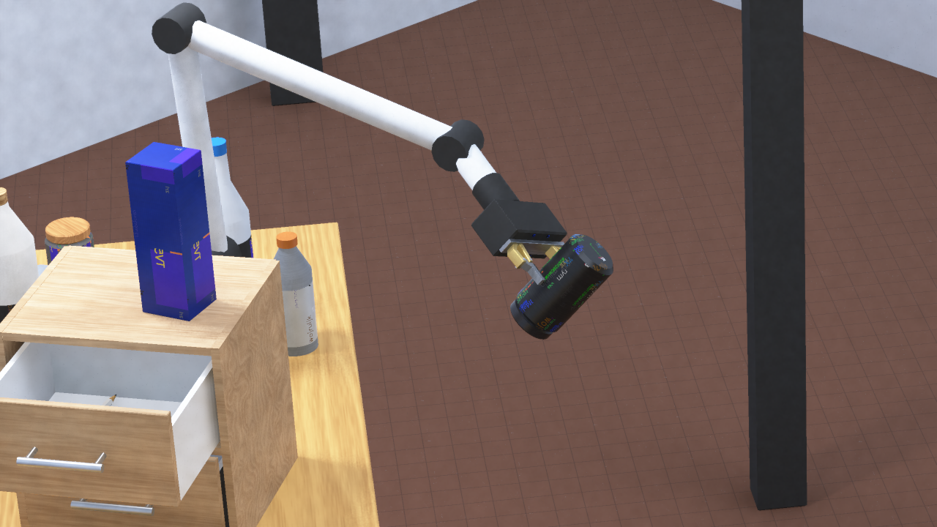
How distant is the box near (171, 230) from the jar near (562, 286) (feet)?
Answer: Roughly 1.8 ft.
Quick one: depth of the bottle near (296, 296) (feet)?
Answer: Roughly 14.5 ft.
Report the point-to-point distance between the bottle near (296, 296) and the spot at (372, 398). [feet]
Answer: Roughly 5.7 ft.
Using depth, how far is the spot at (102, 110) from the spot at (205, 257) (feet)?
Answer: Roughly 11.4 ft.
How far does the jar near (562, 286) lie from the point of view of this shot (feet)?
Answer: Roughly 13.3 ft.
The box near (171, 230) nearer to the lens than the spot at (378, 494)? (yes/no)
Answer: Yes.
